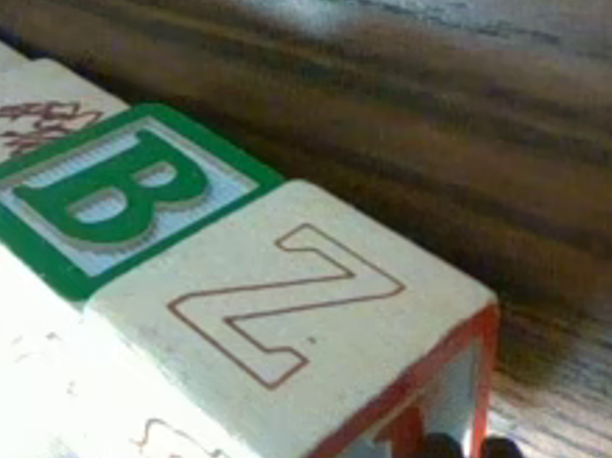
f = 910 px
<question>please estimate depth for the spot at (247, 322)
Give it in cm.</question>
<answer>9.3</answer>
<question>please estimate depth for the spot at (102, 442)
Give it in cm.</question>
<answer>11.1</answer>
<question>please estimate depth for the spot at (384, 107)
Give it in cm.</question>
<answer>10.3</answer>
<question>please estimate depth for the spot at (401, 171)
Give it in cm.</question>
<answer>10.6</answer>
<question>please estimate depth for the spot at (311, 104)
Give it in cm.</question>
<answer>11.3</answer>
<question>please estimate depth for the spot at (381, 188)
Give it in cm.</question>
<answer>11.0</answer>
